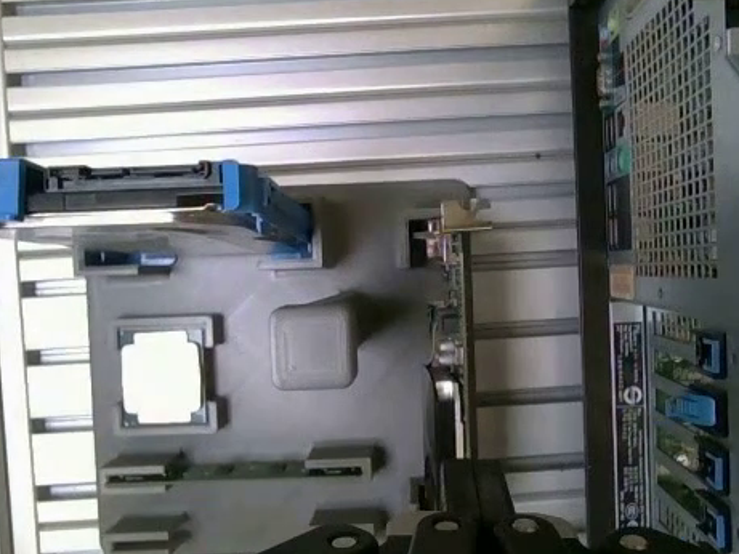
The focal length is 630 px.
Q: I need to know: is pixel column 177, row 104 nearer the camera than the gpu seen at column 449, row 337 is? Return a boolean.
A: false
